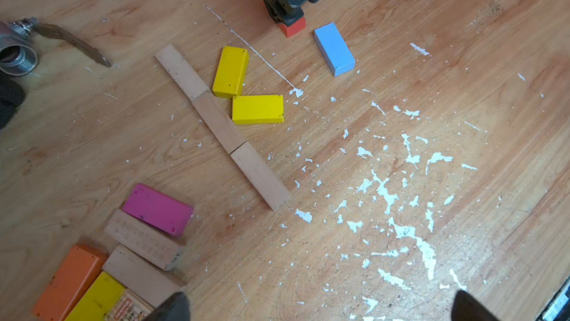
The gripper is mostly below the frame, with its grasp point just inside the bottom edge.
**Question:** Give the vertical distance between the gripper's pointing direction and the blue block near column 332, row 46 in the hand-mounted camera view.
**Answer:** 5.8 centimetres up

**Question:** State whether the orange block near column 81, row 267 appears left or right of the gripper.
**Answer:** Left

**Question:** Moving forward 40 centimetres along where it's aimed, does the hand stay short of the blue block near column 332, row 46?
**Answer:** Nope

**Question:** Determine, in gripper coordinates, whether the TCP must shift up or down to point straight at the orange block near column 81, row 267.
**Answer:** Down

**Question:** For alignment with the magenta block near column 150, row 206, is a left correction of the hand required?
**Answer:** Yep

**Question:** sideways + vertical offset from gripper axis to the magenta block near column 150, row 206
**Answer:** 17.2 centimetres to the left; 7.1 centimetres down

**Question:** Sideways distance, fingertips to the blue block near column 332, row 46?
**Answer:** 1.6 centimetres to the right

